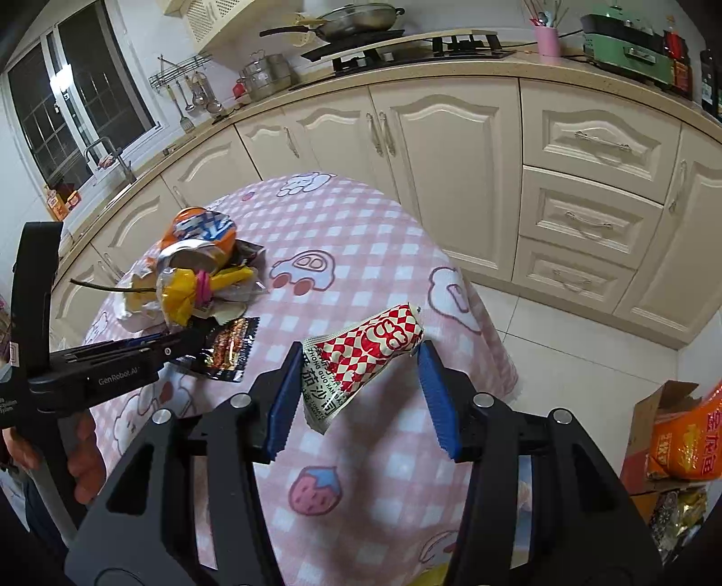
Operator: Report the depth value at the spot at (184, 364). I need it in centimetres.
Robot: The spot at (184, 364) sits about 18.8 centimetres away.
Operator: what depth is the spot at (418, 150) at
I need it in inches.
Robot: About 28.3 inches.
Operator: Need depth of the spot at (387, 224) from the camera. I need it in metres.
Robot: 0.233 metres, roughly.
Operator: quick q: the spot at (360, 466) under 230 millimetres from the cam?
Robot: yes
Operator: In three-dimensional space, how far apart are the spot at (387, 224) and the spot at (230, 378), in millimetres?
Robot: 173 millimetres
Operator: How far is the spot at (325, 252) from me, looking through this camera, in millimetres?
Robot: It's 231 millimetres away.
